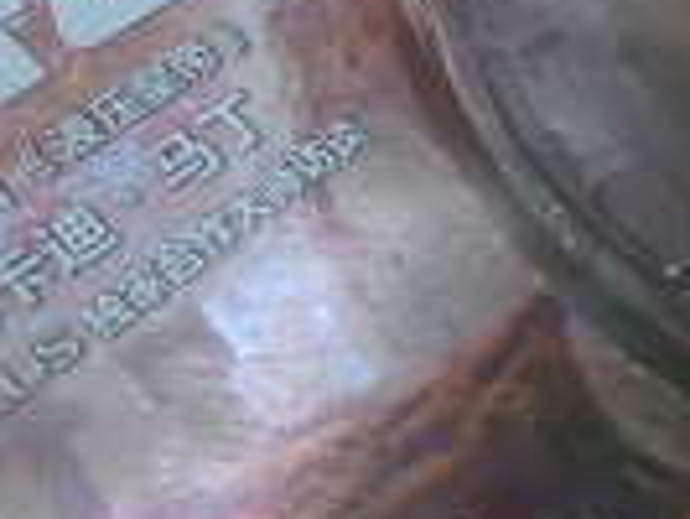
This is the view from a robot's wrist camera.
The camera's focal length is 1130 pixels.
(1) distance from camera to point (251, 277)?
[1] 110 mm [2] 213 mm [3] 29 mm [4] 56 mm
Solution: 1
(2) in the picture how much farther away point (485, 85) is than point (438, 397)
Report lengths in millimetres.
Solution: 21 mm
(3) How much distance separates the camera from point (293, 189)?
[1] 116 mm [2] 72 mm
Solution: 1
(4) Point (199, 469) to point (293, 189), how far?
[1] 32 mm [2] 63 mm
Solution: 1
(5) What distance separates point (199, 469) from the camera?
[1] 98 mm [2] 59 mm [3] 21 mm [4] 35 mm
Solution: 1
(6) What's the as-the-crow-flies distance from point (438, 397) to point (303, 386) (millimetres)?
Solution: 13 mm
